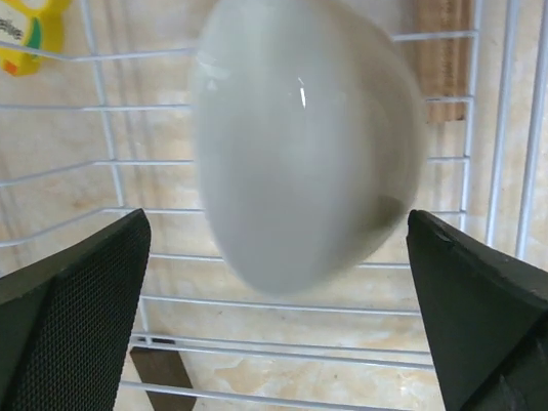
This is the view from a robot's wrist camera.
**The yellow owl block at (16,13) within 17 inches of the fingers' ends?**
yes

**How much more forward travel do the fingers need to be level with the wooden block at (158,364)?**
0.5 inches

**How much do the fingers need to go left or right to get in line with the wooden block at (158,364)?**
left 3.4 inches

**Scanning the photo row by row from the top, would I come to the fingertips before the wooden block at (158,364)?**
yes

